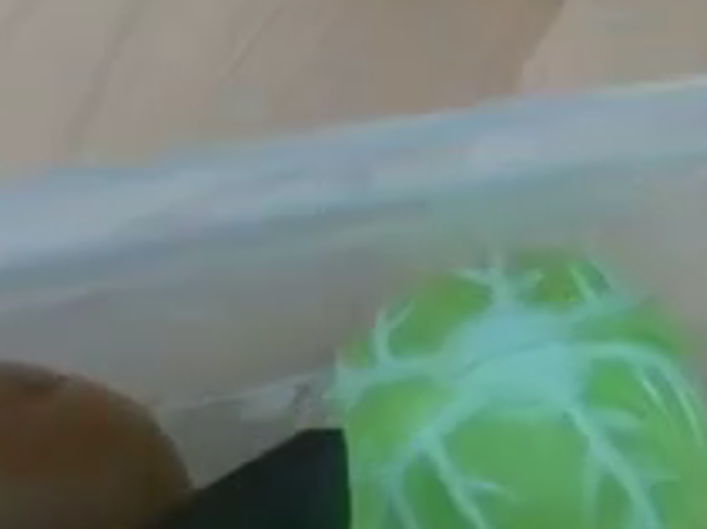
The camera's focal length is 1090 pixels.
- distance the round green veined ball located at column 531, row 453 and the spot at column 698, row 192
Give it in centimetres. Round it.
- Somewhere around 7 centimetres.
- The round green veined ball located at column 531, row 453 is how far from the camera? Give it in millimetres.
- The round green veined ball located at column 531, row 453 sits about 118 millimetres away.
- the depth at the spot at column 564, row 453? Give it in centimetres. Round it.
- The camera is 12 centimetres from the spot at column 564, row 453.
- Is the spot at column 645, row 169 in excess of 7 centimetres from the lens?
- yes
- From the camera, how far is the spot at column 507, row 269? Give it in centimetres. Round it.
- I'd say 13 centimetres.
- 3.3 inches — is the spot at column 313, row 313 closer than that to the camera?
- no
